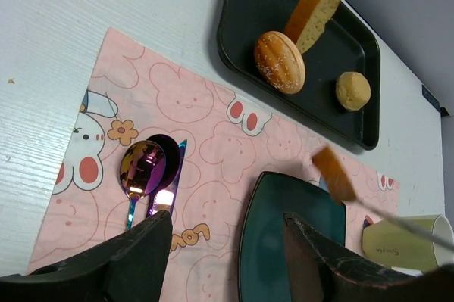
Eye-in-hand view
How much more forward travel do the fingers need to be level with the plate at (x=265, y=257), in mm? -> 69 millimetres
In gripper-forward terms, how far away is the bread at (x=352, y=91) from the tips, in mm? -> 328 millimetres
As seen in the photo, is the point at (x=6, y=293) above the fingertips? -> no
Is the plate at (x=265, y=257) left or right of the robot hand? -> right
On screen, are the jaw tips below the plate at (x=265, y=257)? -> no
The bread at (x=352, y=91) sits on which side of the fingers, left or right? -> right
